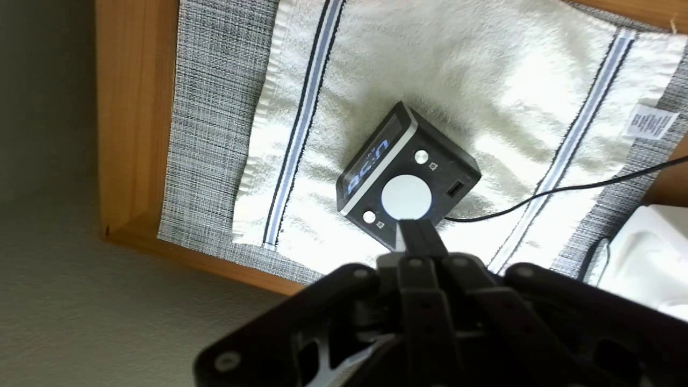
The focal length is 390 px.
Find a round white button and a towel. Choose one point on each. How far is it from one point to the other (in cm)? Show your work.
Round white button: pixel (407, 195), depth ≈ 30.7 cm
Towel: pixel (527, 77), depth ≈ 32.2 cm
Difference across the image ≈ 13.9 cm
Depth difference = 32.2 - 30.7 = 1.5 cm
Distance = √(difference across the image² + depth difference²) = √(13.9² + 1.5²) = 14.0 cm
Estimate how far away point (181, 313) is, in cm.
47.4
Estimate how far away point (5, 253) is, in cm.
49.0
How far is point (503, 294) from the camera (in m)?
0.102
